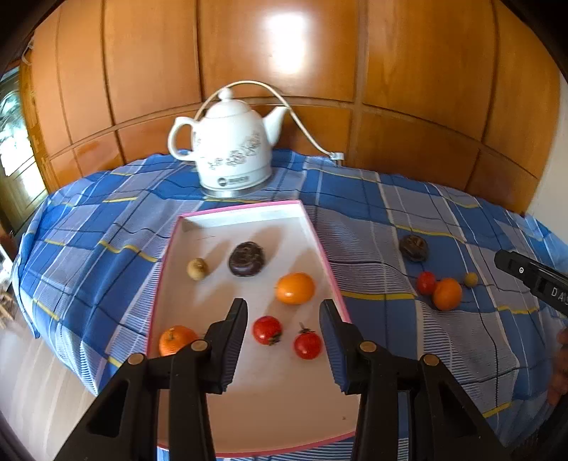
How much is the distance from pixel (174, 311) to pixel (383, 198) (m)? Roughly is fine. 0.41 meters
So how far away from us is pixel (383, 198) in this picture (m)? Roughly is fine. 0.40 meters
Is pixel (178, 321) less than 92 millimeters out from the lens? no
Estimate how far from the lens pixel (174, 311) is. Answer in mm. 218 millimeters
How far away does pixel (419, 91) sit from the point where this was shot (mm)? 337 millimeters
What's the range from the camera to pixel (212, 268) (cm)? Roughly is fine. 27 centimeters
